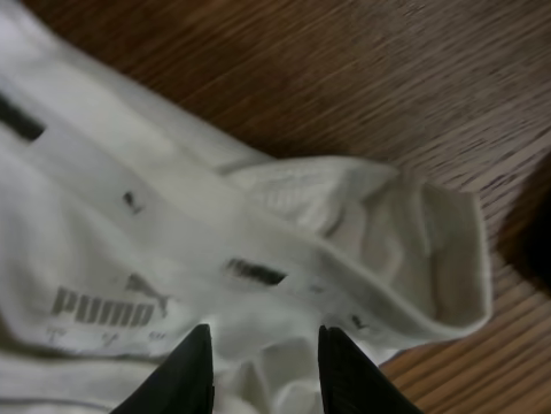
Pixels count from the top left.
- If you stretched a string from the spot at (47, 109) straight to the spot at (121, 254), how long would it be? I need it in cm. Round it.
- approx. 5 centimetres
- How far away from the viewer does the spot at (364, 140) sit? I need it in cm. Round it.
- approx. 12 centimetres
- the depth at the spot at (247, 158)? I need it in cm. Round it.
- approx. 12 centimetres
- Identify the one closer to the camera: the spot at (308, 335) or the spot at (47, 109).
- the spot at (47, 109)
- Would the spot at (234, 342) be more than 5.6 centimetres from the camera in this shot? Yes or no?
- yes
- Looking at this photo, what's the depth of the spot at (121, 254)? I need it in cm. Round it.
- approx. 12 centimetres
- Between the spot at (364, 140) and the spot at (199, 291), what's the distance? I need it in cm. Round it.
- approx. 7 centimetres
